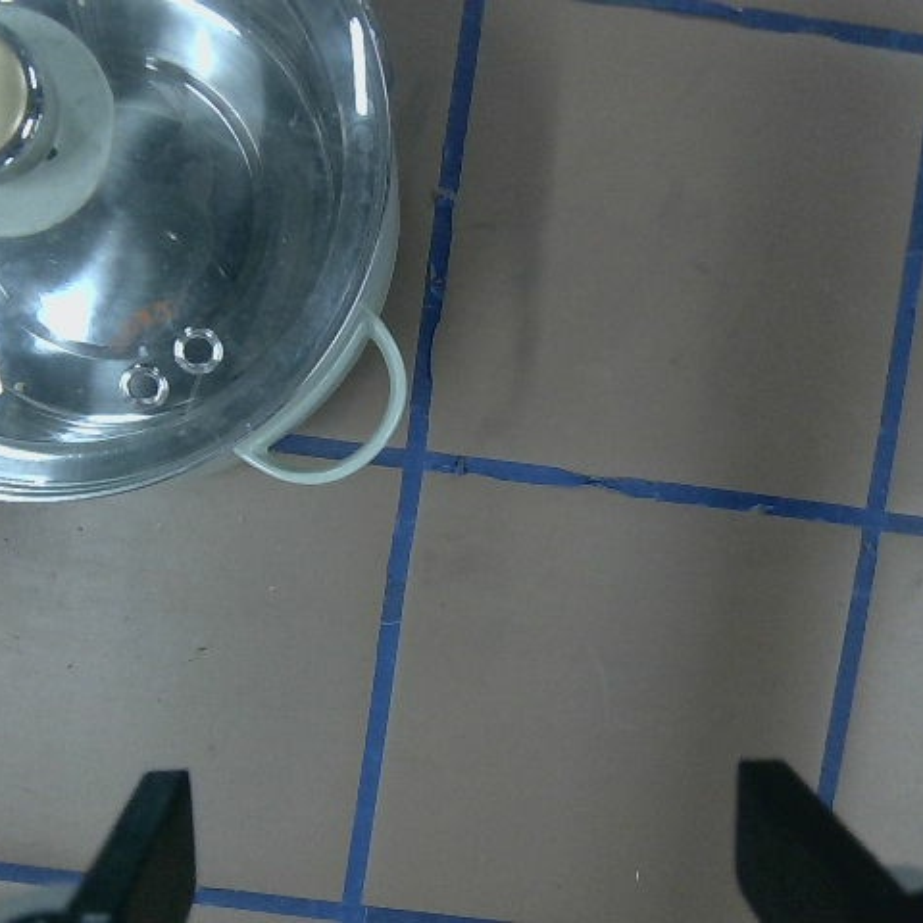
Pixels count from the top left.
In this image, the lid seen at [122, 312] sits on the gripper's left.
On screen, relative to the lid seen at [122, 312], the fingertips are lower.
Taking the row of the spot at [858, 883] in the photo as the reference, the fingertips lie above it.
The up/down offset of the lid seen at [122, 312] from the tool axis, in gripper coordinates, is 10 cm up.
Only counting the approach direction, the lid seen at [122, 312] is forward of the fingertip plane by 24 cm.
